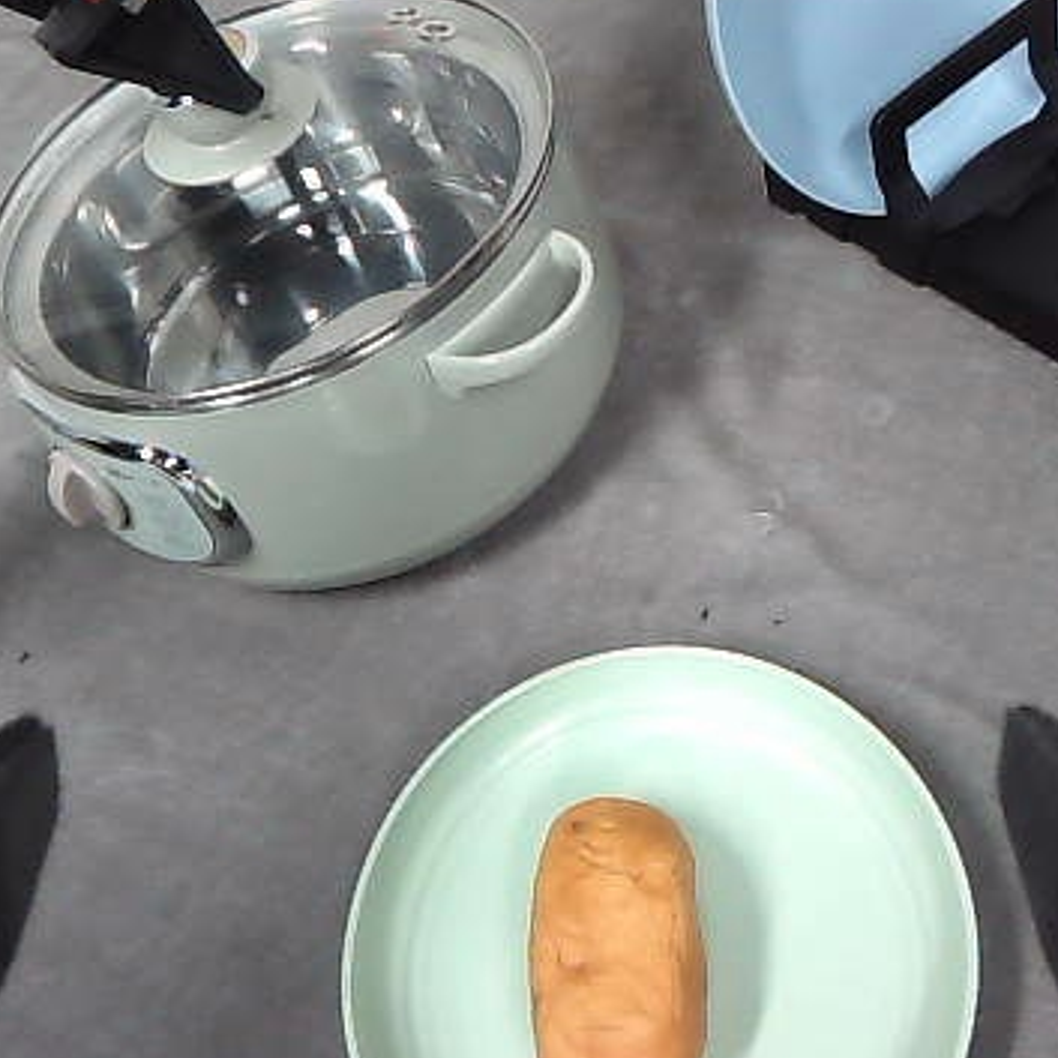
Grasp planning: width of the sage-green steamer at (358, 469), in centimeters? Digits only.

22.6

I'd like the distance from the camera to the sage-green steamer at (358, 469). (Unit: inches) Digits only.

19.4

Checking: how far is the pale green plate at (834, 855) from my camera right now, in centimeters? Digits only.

43.9

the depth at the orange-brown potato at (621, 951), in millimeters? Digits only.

395

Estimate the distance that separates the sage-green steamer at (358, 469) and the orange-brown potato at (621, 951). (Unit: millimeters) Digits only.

190

